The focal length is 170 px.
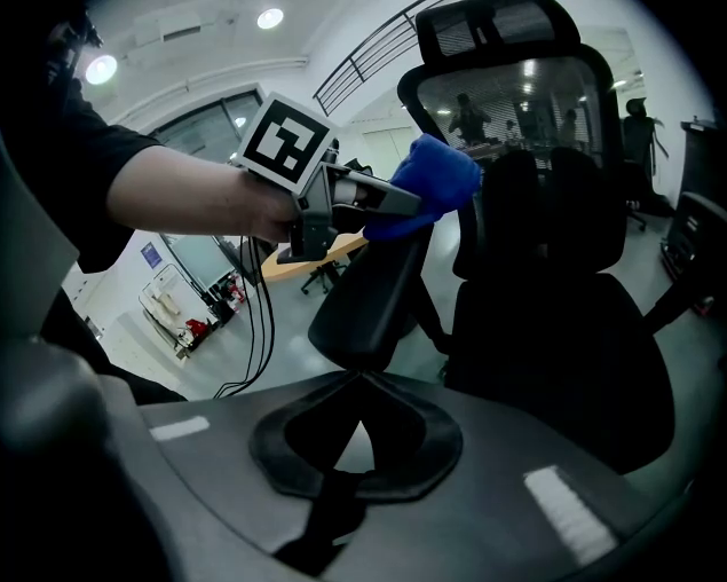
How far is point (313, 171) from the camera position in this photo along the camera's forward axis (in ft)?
0.389

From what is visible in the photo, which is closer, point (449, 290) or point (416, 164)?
point (416, 164)

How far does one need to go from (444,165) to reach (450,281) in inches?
52.53

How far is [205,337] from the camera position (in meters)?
2.674

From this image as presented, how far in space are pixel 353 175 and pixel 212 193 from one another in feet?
0.445

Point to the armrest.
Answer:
(370,291)

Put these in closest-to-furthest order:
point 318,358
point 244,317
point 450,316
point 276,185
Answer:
point 276,185 < point 450,316 < point 318,358 < point 244,317

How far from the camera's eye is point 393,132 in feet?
15.273

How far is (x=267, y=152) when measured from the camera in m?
0.106

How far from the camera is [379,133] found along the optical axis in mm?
4417

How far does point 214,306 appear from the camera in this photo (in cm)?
264.3

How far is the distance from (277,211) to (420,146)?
162 mm

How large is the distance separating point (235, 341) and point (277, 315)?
2.602 ft

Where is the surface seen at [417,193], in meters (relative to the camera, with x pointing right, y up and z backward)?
(0.061, 0.111, -0.176)

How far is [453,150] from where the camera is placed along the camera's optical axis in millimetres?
145

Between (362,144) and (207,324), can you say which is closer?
(207,324)

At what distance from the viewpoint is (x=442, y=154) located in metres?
0.144

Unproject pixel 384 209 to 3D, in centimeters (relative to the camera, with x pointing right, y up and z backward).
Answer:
(2.2, 8.5, -16.9)
